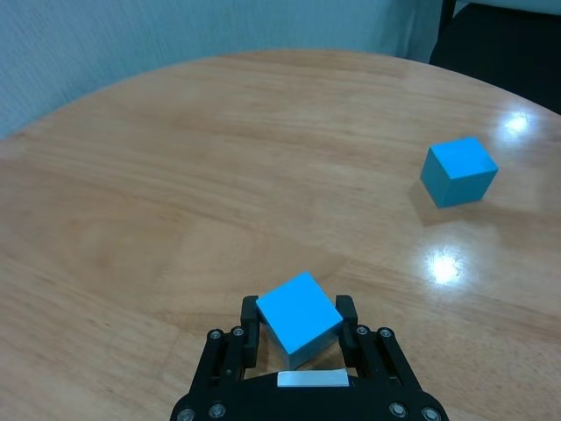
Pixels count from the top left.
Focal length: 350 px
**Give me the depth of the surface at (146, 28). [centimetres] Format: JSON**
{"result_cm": 39.9}

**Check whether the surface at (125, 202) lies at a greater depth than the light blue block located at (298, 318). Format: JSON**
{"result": true}

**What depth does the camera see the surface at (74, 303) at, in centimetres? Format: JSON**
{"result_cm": 21.6}

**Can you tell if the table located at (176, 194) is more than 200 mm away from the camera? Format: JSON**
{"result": true}

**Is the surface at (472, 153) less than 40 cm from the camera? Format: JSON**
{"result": true}

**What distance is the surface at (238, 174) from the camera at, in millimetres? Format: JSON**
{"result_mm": 266}

